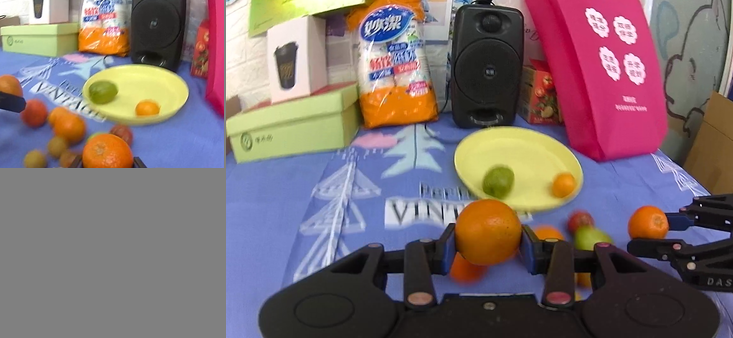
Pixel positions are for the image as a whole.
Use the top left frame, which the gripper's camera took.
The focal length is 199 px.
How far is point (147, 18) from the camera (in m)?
0.399
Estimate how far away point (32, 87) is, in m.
0.369
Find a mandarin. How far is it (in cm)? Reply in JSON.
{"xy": [107, 159], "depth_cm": 12.0}
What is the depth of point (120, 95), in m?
0.348
